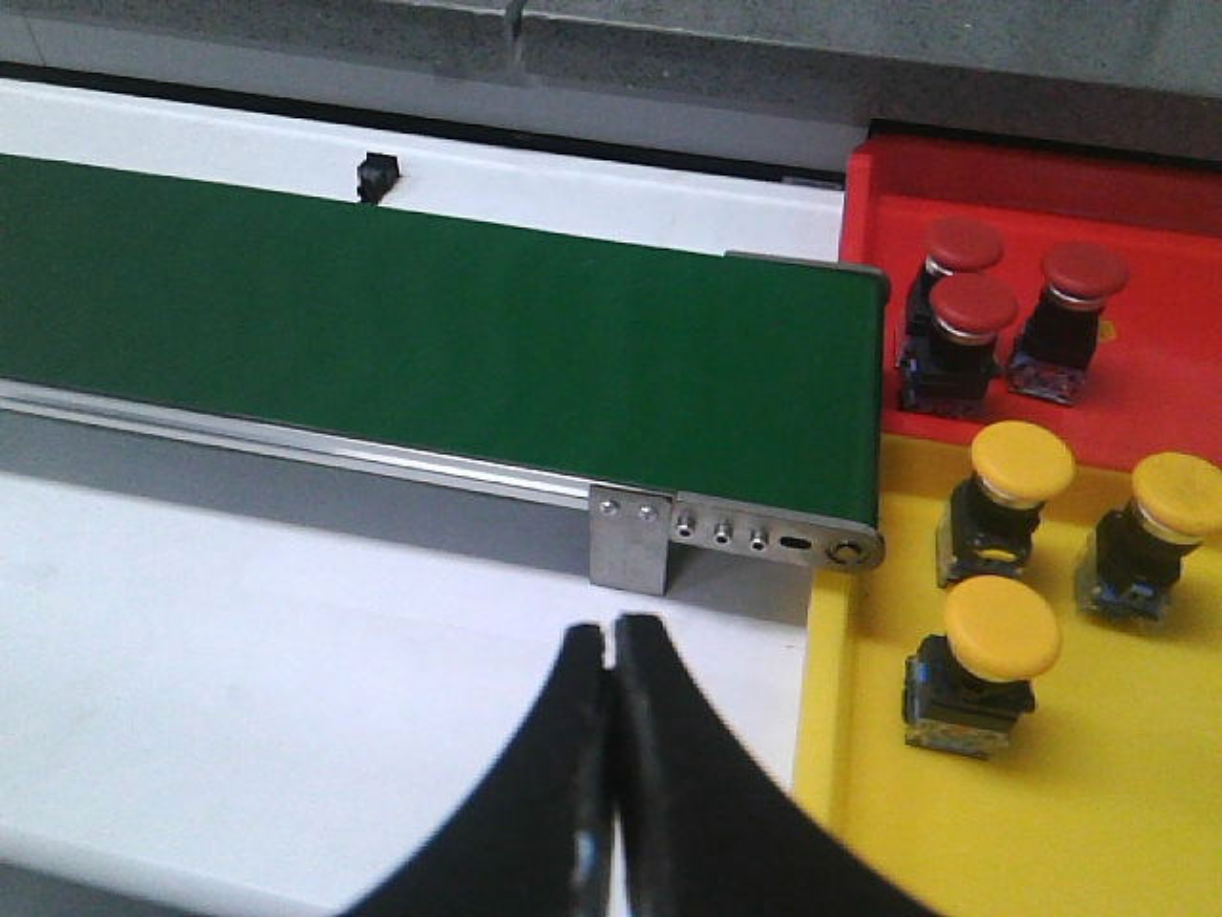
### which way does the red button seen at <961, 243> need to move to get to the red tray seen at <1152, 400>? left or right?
Right.

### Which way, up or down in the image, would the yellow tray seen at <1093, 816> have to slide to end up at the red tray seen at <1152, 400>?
Up.

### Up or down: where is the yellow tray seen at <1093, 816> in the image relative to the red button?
Down.

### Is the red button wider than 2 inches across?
No.

